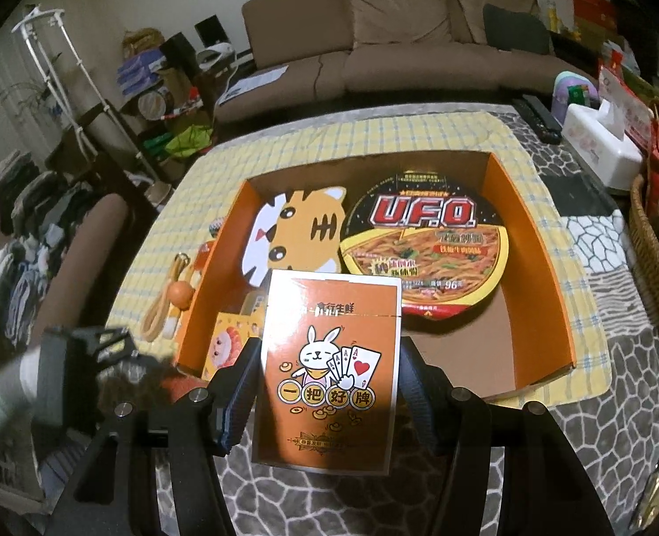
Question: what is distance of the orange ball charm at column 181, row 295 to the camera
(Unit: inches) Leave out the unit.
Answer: 12.8

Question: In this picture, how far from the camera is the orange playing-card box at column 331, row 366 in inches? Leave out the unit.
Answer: 4.2

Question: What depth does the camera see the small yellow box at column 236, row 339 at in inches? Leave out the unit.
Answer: 8.2

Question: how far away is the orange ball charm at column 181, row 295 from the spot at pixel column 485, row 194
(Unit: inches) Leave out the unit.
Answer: 16.0

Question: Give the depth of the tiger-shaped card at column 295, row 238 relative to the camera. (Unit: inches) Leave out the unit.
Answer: 11.1

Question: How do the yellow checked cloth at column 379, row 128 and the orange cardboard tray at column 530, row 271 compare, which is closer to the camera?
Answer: orange cardboard tray

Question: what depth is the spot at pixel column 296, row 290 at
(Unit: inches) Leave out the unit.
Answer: 4.7

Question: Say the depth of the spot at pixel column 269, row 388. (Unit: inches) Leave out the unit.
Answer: 4.1

